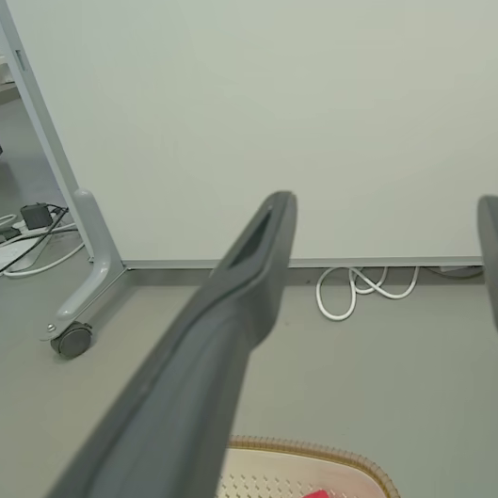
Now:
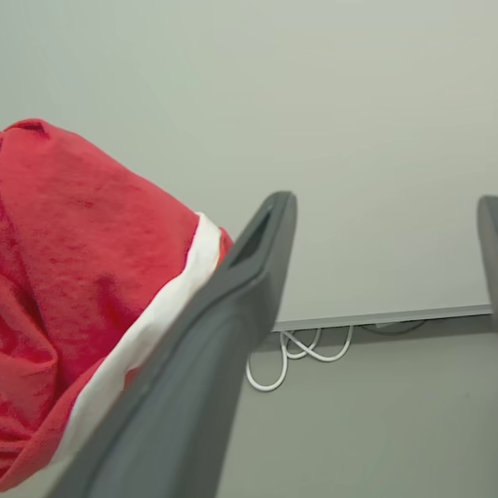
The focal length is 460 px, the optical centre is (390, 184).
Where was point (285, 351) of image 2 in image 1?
[354, 286]
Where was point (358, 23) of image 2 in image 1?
out of view
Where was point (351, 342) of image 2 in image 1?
[417, 282]
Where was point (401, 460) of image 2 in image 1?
[464, 395]
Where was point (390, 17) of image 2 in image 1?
out of view
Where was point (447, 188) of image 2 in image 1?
out of view
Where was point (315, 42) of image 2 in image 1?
out of view
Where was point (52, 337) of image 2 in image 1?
moved
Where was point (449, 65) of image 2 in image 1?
out of view
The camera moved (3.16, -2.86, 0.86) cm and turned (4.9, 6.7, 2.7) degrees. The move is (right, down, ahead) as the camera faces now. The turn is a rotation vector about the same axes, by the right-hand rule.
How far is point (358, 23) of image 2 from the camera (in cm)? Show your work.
In image 1: out of view, so can't triangulate
Depth by eye ≈ 63.5 cm
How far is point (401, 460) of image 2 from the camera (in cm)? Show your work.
In image 1: (464, 395)
Lens distortion: small
With the camera's turn undone = (464, 395) rotated by (-4.9, -6.7, -2.7) degrees = (423, 439)
Disparity in x = 423 - 401 = 22 px
Pixels from centre = 423 - 390 = 33 px
Depth = (focal length * move right - pixels from centre * move ahead) / disparity = (460 * 3.16 - 33 * 0.86) / 22 = (1453.6 - 28.38) / 22 = 1425.22 / 22 = 64.8 cm
